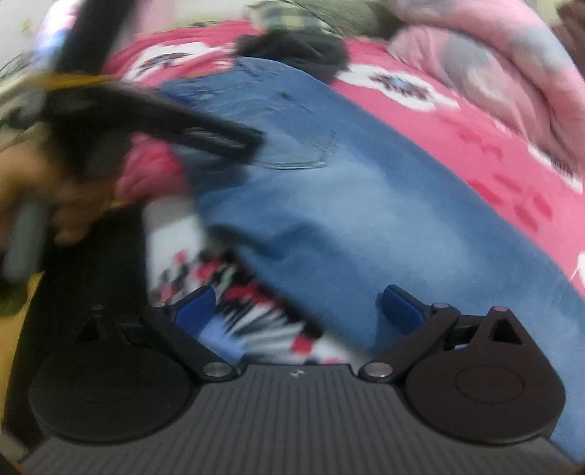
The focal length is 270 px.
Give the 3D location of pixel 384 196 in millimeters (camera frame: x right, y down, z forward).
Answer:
(69, -22, 206)

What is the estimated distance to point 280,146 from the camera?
8.81 inches

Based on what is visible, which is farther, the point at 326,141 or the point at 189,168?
the point at 326,141

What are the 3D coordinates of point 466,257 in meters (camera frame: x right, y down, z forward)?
(0.132, 0.026, 0.182)

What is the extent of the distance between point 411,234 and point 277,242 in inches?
3.79

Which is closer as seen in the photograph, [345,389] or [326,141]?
[345,389]

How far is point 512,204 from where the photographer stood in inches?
10.73

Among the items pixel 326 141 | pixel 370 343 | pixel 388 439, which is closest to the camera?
pixel 388 439

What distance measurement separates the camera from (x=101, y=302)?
130mm

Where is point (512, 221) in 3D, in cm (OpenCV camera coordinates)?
(25.3, -0.3, 24.7)

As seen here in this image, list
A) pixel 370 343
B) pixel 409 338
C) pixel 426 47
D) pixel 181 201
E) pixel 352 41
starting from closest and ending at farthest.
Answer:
pixel 409 338 < pixel 370 343 < pixel 181 201 < pixel 426 47 < pixel 352 41

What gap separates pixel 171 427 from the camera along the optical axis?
36mm

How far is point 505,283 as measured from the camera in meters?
0.17

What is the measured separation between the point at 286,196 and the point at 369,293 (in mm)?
87

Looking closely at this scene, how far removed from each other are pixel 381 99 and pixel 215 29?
48.6 cm

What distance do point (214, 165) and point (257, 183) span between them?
4.0cm

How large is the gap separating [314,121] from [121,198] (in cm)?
19.4

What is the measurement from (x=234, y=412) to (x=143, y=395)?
0.78 inches

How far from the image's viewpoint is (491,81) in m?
0.48

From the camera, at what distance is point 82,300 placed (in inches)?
4.99

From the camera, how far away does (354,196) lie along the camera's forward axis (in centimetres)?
20.1

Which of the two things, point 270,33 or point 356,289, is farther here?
point 270,33

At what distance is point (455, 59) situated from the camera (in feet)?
1.74
